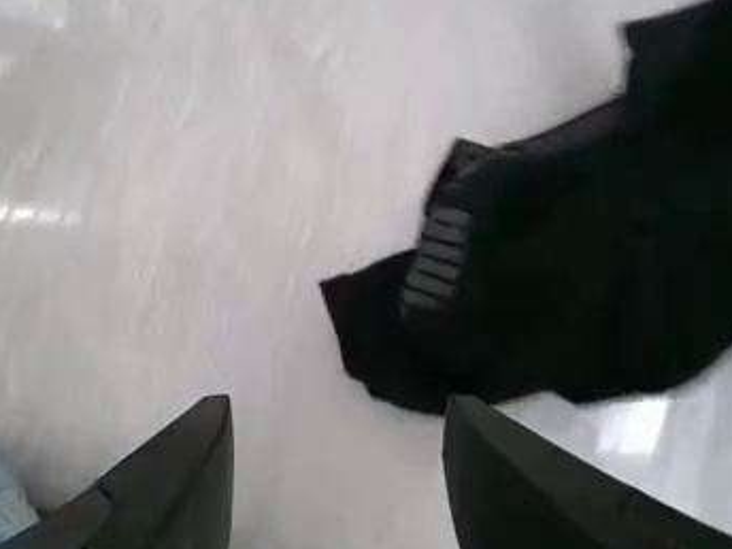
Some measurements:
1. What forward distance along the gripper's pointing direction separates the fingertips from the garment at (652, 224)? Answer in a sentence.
To be level with the garment at (652, 224), the gripper must still advance 198 millimetres.
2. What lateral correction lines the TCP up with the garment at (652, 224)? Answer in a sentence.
With respect to the gripper tips, the lateral displacement of the garment at (652, 224) is 155 millimetres right.
